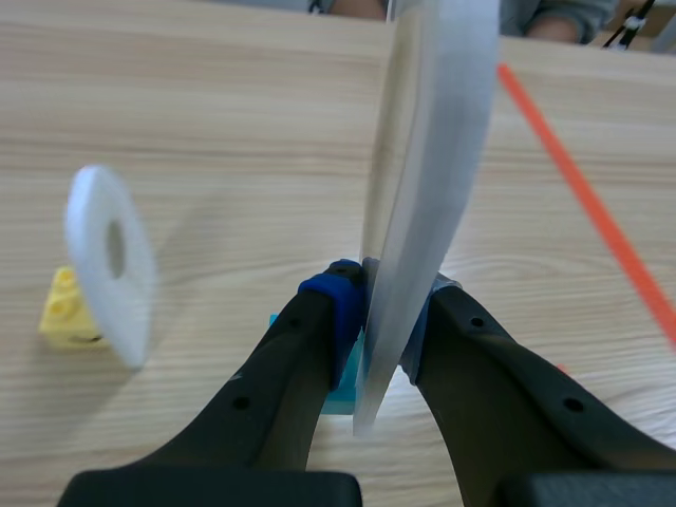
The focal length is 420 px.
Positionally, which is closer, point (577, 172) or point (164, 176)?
point (164, 176)

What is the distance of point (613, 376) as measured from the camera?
0.225 meters

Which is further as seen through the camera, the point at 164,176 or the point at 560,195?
the point at 560,195

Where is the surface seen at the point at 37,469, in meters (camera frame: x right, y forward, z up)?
(-0.117, 0.157, -0.080)

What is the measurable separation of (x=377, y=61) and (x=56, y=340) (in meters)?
0.334

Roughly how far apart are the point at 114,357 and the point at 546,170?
0.321m

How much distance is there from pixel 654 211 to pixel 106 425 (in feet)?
1.273

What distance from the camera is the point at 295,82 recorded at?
33.6 cm

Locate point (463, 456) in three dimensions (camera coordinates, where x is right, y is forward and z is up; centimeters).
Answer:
(3.3, 11.3, -5.3)

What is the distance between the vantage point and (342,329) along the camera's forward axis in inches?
5.39

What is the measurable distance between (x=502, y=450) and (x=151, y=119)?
0.287 meters

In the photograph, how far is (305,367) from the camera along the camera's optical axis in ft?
0.348

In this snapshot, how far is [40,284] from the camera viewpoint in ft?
0.657

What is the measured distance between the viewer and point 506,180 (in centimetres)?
30.9

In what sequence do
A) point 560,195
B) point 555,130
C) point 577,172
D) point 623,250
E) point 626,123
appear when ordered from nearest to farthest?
point 623,250
point 560,195
point 577,172
point 555,130
point 626,123

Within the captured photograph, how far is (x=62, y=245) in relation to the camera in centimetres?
21.5

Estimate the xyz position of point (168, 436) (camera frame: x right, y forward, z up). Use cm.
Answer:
(-7.2, 17.1, -7.3)

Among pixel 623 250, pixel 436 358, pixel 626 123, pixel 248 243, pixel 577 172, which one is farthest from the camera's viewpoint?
pixel 626 123

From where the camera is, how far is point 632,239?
0.296 metres

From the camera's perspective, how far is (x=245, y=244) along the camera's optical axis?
0.235 meters

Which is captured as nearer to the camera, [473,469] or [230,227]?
[473,469]

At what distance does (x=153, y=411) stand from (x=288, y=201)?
0.459 feet

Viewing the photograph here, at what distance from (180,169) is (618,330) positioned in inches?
11.20
